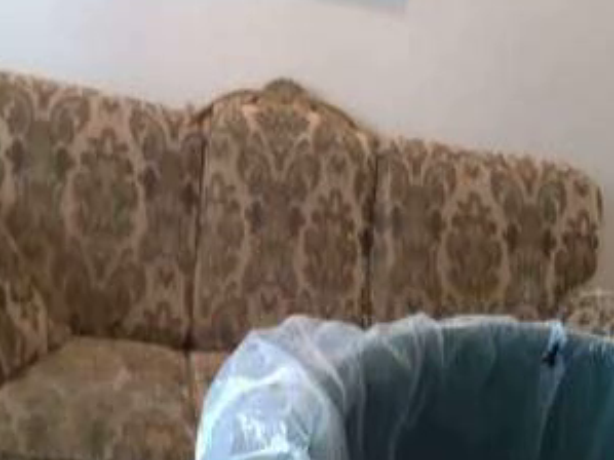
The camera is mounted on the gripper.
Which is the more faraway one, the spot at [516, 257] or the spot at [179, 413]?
the spot at [516, 257]
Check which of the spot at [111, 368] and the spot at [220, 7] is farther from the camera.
the spot at [220, 7]
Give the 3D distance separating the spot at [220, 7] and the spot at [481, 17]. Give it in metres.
0.90 meters
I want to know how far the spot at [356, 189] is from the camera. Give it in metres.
2.04 meters
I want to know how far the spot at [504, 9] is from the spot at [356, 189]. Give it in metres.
0.81 meters
